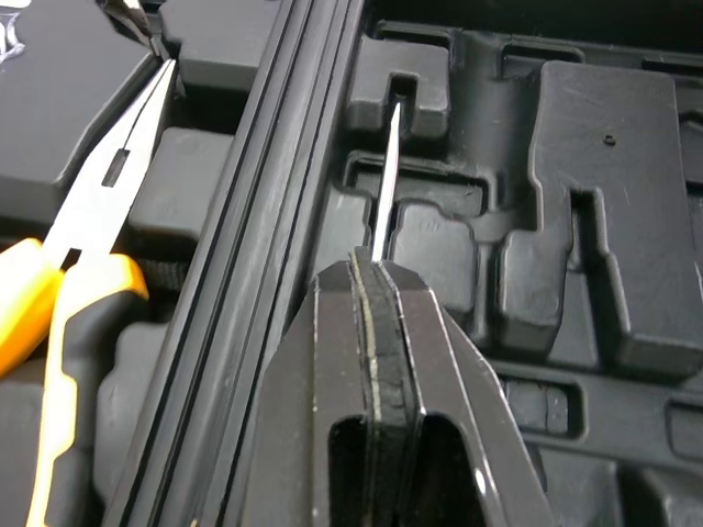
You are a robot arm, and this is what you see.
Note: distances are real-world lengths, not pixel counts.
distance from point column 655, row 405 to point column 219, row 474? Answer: about 10 centimetres
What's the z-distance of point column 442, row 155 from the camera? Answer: about 13 centimetres
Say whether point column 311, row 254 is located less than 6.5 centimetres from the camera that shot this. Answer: no
